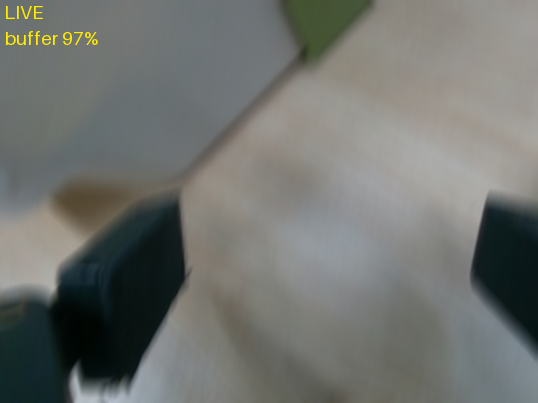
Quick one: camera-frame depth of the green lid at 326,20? 15.8 centimetres.
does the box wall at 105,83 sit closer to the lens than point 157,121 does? Yes.
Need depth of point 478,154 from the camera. 13.8 centimetres.
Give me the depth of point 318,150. 14.6 centimetres.
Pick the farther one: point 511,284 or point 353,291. Point 353,291.
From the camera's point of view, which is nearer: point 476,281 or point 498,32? Point 476,281.
